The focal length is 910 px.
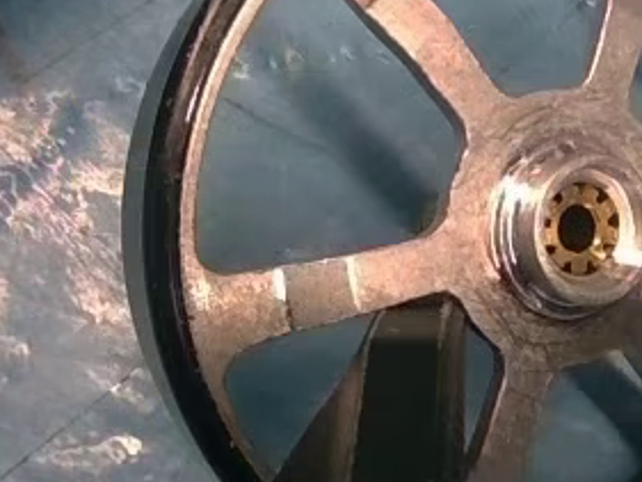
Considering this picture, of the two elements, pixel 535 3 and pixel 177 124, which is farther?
pixel 535 3

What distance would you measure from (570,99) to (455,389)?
0.122 feet

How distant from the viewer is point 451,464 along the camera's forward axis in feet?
0.225

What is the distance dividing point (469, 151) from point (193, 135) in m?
0.028

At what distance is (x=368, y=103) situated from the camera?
128mm

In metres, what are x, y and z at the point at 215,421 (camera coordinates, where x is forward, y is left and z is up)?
(0.093, 0.010, -0.018)

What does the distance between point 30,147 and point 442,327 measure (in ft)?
0.205

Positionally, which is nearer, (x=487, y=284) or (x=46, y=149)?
(x=487, y=284)

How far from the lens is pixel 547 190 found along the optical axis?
0.308ft

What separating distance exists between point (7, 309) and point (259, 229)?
0.104ft

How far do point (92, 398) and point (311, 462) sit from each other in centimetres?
5.0

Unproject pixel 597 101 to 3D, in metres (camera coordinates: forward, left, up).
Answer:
(0.097, -0.031, 0.016)

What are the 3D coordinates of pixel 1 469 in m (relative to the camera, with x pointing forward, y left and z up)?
(0.111, 0.036, -0.026)

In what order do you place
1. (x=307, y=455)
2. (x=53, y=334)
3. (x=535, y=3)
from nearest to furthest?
(x=307, y=455) < (x=53, y=334) < (x=535, y=3)

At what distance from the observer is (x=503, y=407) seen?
0.320ft

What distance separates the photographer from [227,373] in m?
0.093

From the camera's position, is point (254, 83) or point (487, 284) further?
point (254, 83)

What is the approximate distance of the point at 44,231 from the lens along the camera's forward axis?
117 mm

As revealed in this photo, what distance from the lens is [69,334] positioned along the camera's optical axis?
11.5 centimetres

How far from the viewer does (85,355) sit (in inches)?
4.52

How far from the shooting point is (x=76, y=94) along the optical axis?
0.399 feet

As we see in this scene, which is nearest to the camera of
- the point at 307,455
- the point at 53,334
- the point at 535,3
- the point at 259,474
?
the point at 307,455

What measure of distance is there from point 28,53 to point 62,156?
0.015 m
